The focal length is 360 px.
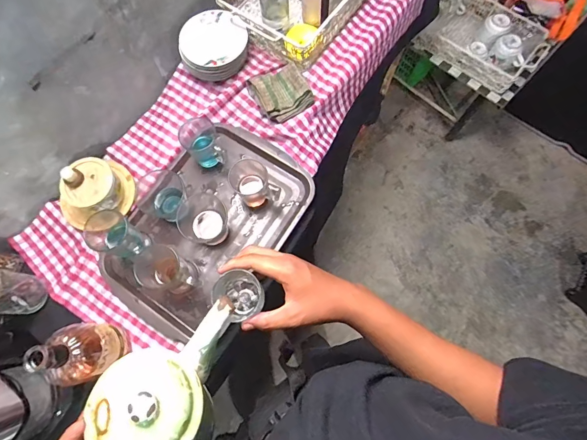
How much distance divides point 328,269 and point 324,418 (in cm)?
114.1

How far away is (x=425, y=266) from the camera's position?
1.50 meters

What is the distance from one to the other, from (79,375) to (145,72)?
617mm

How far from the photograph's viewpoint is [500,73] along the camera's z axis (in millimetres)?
1174

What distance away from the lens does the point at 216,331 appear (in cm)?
38.0

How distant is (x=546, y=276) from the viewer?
1489 mm

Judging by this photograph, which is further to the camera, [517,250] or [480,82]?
[517,250]

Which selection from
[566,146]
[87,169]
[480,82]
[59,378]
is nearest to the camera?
[59,378]

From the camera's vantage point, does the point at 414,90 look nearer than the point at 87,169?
No

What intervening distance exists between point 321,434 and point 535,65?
1.34 meters

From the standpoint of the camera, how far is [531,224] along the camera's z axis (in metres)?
1.56

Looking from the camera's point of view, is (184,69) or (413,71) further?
(413,71)

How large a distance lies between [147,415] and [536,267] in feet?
5.32

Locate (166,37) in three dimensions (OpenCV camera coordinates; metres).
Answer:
(-0.283, -0.408, 0.754)

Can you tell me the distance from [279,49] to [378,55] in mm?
252

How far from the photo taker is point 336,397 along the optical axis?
1.182ft

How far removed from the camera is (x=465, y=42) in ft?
3.99

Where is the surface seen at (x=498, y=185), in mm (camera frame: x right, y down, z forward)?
(885, -156, 1598)

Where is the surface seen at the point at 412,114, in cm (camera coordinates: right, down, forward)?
(53.1, -48.0, 161.1)

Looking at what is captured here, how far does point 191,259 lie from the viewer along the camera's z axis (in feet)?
2.40

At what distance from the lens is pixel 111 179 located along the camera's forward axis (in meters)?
0.67

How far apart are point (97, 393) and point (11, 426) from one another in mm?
317

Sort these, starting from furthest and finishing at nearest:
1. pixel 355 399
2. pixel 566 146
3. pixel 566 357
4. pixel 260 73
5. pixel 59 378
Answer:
1. pixel 566 146
2. pixel 566 357
3. pixel 260 73
4. pixel 59 378
5. pixel 355 399
